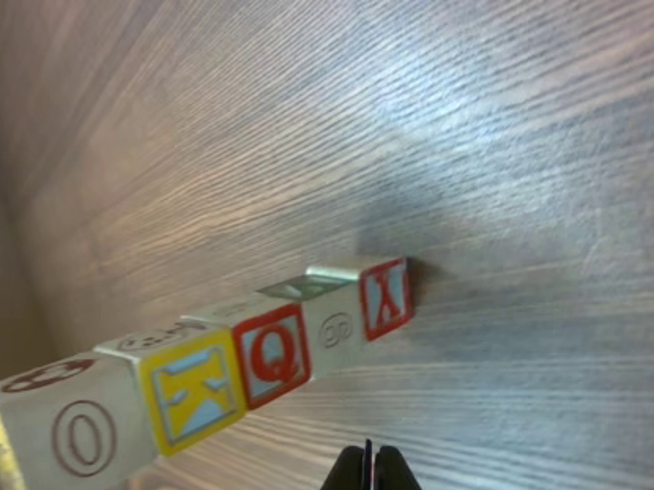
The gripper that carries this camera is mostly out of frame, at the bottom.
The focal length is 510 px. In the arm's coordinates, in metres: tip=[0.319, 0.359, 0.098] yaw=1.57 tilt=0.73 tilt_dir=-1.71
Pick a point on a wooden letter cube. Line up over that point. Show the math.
Wooden letter cube: pixel (63, 424)
Spot straight below the gripper: (585, 308)
Error right in the image: about -0.069 m
Error up in the image: about -0.007 m
Image right, in the arm's axes = (cos(yaw), sin(yaw)) = (cos(1.57), sin(1.57)) = (0.001, 1.000)
Image up, in the arm's axes = (-sin(yaw), cos(yaw)) = (-1.000, 0.001)
Move = error right * image right + error up * image up = -0.069 * (0.001, 1.000) + (-0.007) * (-1.000, 0.001) = (0.007, -0.069) m
Goal = tip + move = (0.319, 0.359) + (0.007, -0.069) = (0.326, 0.290) m
Length of the move = sqrt(0.007^2 + (-0.069)^2) = 0.069 m
Lined up to begin with (within 0.02 m)? 0.069 >= 0.02, so no
